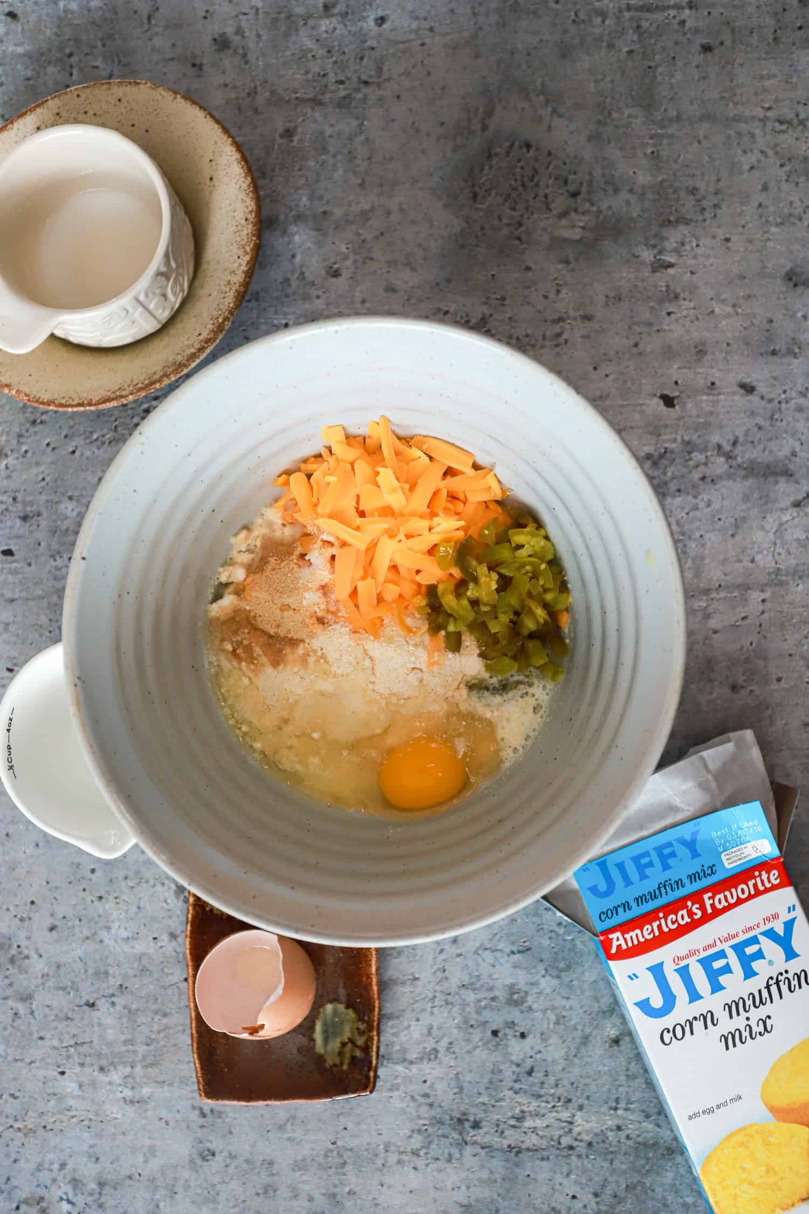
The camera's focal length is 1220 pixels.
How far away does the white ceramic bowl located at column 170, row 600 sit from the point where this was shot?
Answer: Maybe 474 millimetres.
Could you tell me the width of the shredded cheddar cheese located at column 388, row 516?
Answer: 78 millimetres, roughly.
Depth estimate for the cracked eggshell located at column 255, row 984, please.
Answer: Looks like 525 millimetres.
